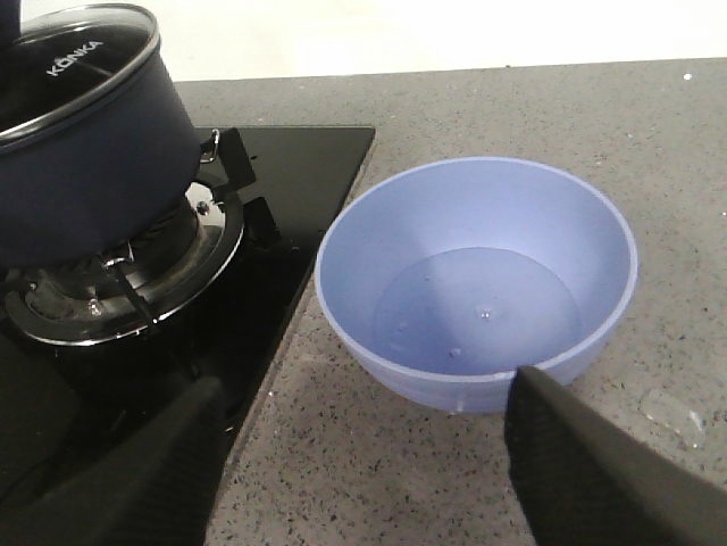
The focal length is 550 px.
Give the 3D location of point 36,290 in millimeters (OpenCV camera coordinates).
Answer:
(-230, 20, 390)

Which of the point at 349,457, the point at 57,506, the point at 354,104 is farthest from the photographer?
the point at 354,104

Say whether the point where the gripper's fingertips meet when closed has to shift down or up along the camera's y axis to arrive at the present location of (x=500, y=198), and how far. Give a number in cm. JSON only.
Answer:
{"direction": "up", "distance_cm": 6.8}

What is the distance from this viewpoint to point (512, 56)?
0.524 m

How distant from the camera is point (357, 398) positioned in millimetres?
303

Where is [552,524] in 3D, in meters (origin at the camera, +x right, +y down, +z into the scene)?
(0.031, 0.044, 0.093)

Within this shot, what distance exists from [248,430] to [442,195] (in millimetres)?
171

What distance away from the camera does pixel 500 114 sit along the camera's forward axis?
0.472 m

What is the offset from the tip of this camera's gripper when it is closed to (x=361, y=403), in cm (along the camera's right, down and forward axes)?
(-0.4, 4.5, 18.3)

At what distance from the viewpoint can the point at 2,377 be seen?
1.172 ft

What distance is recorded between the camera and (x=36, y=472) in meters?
0.302

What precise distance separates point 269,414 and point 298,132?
0.279 meters

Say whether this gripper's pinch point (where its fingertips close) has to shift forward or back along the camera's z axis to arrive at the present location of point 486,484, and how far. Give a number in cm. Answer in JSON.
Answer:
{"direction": "forward", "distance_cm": 14.2}

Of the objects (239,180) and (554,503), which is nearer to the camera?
(554,503)

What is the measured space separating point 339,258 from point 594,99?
0.960 ft

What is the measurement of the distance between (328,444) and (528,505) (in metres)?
0.195

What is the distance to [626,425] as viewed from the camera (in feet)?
0.873

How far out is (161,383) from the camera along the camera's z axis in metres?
0.331

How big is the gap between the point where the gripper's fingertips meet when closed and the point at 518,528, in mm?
165

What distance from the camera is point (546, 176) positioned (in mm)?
298

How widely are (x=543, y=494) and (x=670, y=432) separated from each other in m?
0.202

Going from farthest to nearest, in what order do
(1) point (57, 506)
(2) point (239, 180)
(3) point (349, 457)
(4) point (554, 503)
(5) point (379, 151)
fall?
(5) point (379, 151)
(2) point (239, 180)
(3) point (349, 457)
(4) point (554, 503)
(1) point (57, 506)

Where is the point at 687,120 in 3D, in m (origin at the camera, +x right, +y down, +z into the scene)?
(0.239, -0.106, 0.420)

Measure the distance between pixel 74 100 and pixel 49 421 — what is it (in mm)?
184

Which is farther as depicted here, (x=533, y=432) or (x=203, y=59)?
(x=203, y=59)

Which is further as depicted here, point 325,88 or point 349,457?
point 325,88

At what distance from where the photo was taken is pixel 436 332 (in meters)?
0.311
